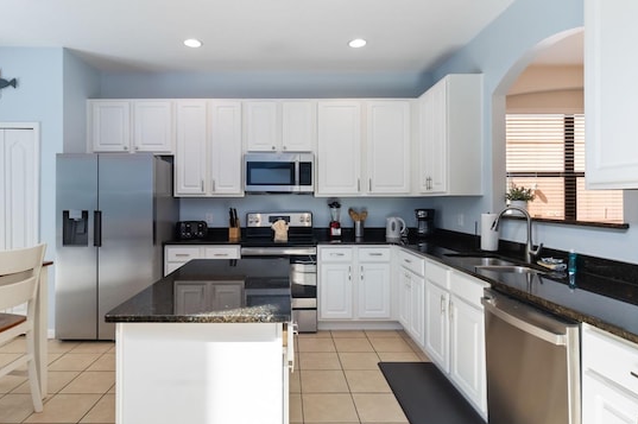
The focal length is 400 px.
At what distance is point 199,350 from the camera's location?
5.04ft

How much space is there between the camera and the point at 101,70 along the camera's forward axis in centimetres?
445

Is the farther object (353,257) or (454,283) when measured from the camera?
(353,257)

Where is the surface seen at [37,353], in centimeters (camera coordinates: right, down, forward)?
(-178, 89, 253)

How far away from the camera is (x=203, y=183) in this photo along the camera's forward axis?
4.20m

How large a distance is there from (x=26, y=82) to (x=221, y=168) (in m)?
1.94

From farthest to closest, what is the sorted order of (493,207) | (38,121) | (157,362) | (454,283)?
(38,121)
(493,207)
(454,283)
(157,362)

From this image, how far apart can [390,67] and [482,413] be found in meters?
3.44

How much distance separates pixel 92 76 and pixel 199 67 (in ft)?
3.77

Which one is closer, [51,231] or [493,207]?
[493,207]

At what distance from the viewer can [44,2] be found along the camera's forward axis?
9.67ft

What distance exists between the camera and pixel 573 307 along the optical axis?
1510 millimetres

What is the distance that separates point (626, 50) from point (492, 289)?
3.89 feet

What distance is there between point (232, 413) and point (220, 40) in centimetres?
316

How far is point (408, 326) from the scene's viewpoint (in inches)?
143

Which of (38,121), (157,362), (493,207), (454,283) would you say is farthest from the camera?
(38,121)

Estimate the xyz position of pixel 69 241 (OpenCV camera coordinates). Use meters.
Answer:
(-2.29, 0.27, 3.69)

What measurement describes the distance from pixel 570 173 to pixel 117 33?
487 centimetres

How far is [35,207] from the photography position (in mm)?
3828

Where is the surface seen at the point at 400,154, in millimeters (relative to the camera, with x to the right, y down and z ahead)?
(859, -597, 4225)

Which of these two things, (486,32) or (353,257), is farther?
(353,257)

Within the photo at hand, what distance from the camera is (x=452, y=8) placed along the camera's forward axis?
302 centimetres

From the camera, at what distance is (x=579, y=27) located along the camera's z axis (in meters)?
2.28
